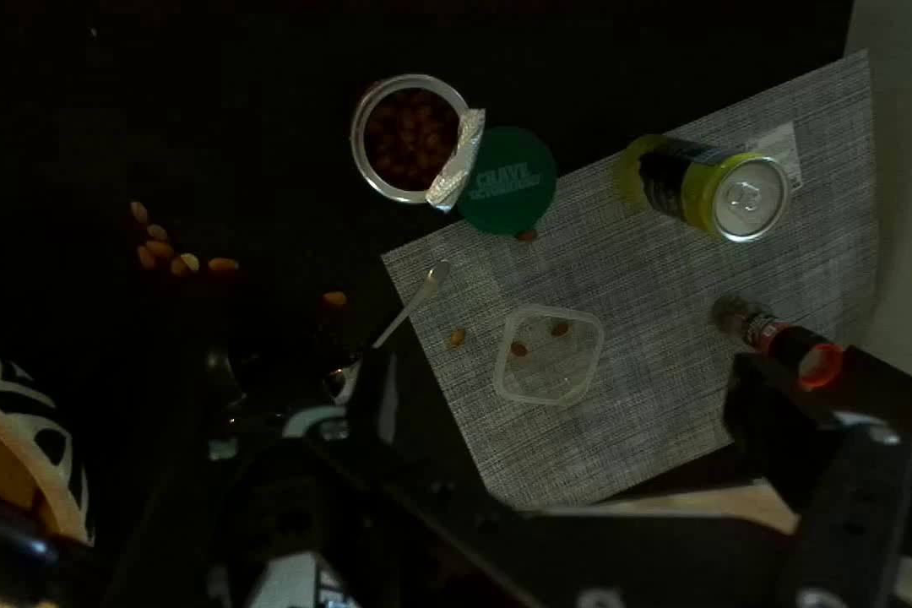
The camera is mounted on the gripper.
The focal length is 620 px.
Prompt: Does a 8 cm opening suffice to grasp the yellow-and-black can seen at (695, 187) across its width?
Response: yes

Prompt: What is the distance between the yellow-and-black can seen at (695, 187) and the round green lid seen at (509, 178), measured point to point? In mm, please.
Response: about 144 mm

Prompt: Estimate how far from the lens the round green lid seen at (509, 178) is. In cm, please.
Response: about 48.9 cm

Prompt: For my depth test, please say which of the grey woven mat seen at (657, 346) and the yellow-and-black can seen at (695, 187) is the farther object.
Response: the grey woven mat

